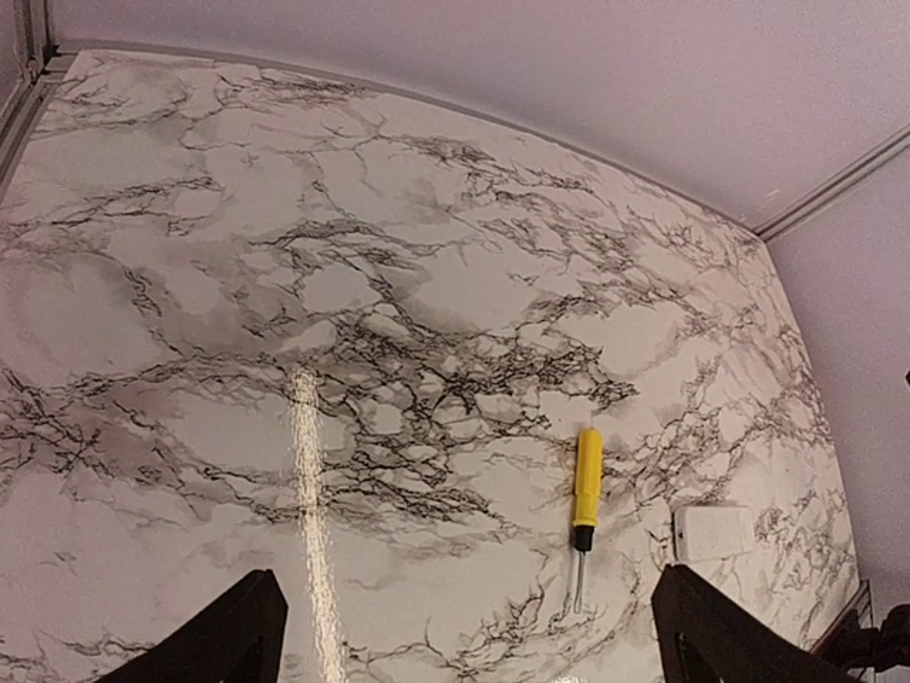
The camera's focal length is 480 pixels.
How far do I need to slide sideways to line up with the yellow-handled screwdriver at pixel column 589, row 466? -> 9.6 cm right.
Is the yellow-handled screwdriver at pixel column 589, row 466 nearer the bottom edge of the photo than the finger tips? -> No.
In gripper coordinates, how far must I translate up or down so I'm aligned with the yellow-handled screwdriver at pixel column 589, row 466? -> 14.1 cm down.
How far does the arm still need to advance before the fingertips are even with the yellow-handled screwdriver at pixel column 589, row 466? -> Roughly 23.0 cm.
